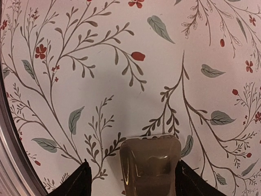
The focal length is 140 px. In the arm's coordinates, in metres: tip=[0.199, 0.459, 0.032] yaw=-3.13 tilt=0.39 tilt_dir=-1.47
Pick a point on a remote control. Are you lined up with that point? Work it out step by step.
Remote control: at (150, 164)
Going straight down, the gripper lands at: (132, 168)
Offset right in the image ~ 0.013 m
Offset up in the image ~ 0.004 m
Image right, in the arm's axes = (cos(yaw), sin(yaw)) = (cos(-3.13), sin(-3.13)) = (-1.000, -0.012)
Image up, in the arm's axes = (-sin(yaw), cos(yaw)) = (0.012, -1.000)
Move = offset right * image right + offset up * image up = 0.013 * (-1.000, -0.012) + 0.004 * (0.012, -1.000) = (-0.013, -0.004) m
Goal = tip + move = (0.199, 0.459) + (-0.013, -0.004) = (0.186, 0.455) m
Length of the move = sqrt((-0.013)**2 + (-0.004)**2) = 0.014 m
Lined up (within 0.02 m)? 0.014 < 0.02, so yes
